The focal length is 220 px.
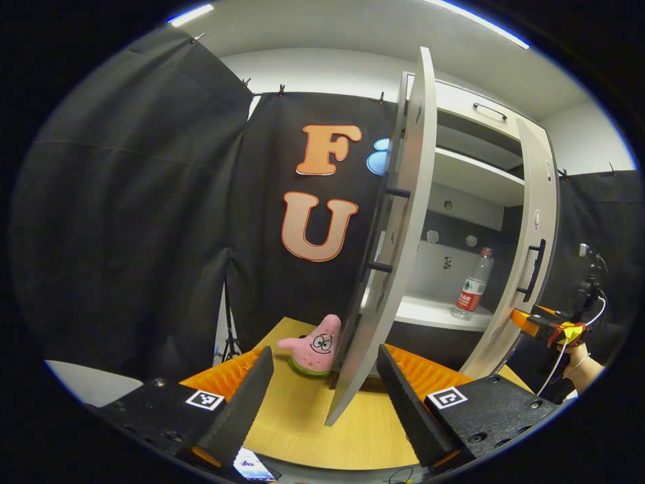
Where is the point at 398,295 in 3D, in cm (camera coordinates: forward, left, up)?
(20.1, -7.7, -6.1)

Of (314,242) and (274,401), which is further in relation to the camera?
(314,242)

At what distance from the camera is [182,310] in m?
0.689

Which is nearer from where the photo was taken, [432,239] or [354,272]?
[432,239]

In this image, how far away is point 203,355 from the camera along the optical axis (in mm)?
761

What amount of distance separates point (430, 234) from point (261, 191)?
746 mm

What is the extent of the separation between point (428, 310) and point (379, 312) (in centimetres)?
38.7

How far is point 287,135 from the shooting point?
924mm

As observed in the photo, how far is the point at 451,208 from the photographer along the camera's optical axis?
67.8cm

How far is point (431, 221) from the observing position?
0.693 meters

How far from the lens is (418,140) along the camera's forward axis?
0.719ft

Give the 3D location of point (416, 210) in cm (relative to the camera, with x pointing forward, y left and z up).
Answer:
(19.4, -9.2, 3.5)

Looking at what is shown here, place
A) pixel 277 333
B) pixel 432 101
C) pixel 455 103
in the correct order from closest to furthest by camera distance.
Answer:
pixel 432 101 < pixel 455 103 < pixel 277 333

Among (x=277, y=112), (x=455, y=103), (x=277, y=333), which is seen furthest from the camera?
(x=277, y=112)

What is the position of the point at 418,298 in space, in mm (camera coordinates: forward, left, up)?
(632, -316, -210)

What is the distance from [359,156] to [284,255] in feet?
1.969

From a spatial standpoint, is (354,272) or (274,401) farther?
(354,272)

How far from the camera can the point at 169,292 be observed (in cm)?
63.6

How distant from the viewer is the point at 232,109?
77.4 cm

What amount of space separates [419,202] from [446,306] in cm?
55.7

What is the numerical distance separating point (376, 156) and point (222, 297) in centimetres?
102.4

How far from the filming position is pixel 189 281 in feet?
2.378

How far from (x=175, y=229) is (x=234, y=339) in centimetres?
72.6
